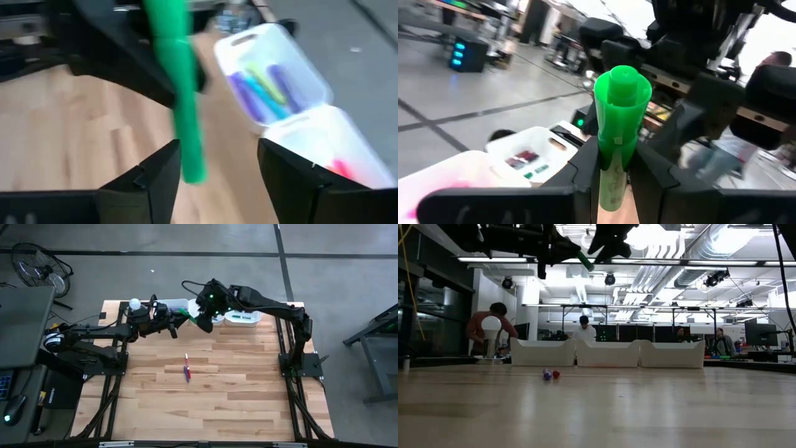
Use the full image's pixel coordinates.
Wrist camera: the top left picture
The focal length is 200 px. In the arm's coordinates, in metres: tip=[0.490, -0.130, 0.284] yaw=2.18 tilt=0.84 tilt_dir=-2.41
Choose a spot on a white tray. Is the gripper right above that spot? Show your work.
White tray: at (274, 81)
Spot straight below the gripper: (228, 194)
Gap right in the image ≈ 0.110 m
Gap up in the image ≈ 0.222 m
Image right, in the arm's axes = (cos(yaw), sin(yaw)) = (cos(2.18), sin(2.18)) = (-0.572, 0.820)
Image up, in the arm's axes = (-sin(yaw), cos(yaw)) = (-0.820, -0.572)
Move = gap right × image right + gap up × image up = 0.110 × (-0.572, 0.820) + 0.222 × (-0.820, -0.572) = (-0.245, -0.037) m
Goal = tip + move = (0.490, -0.130) + (-0.245, -0.037) = (0.245, -0.167) m
Distance to move = √((-0.245)² + (-0.037)²) = 0.248 m
Lined up (within 0.02 m)? 0.248 ≥ 0.02, so no
